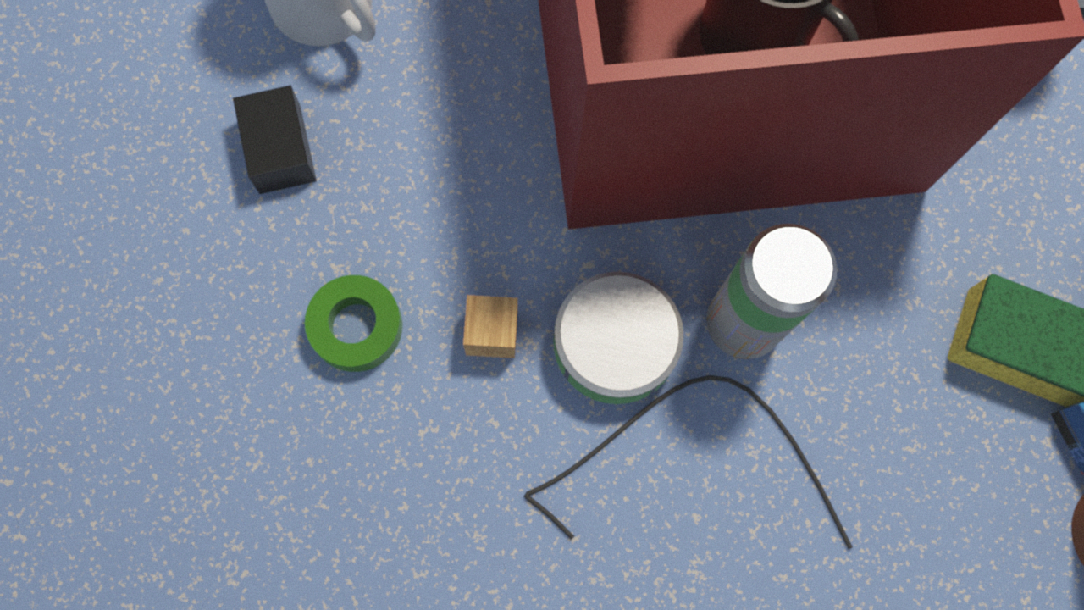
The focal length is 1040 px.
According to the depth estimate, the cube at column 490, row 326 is 67.9 centimeters from the camera.
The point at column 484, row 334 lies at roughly 67.8 centimeters from the camera.
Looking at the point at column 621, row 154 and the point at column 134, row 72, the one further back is the point at column 134, row 72.
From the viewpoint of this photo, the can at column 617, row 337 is 67.7 centimeters away.
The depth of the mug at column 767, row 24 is 68.7 centimeters.
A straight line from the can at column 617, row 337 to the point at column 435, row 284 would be 13.6 centimeters long.
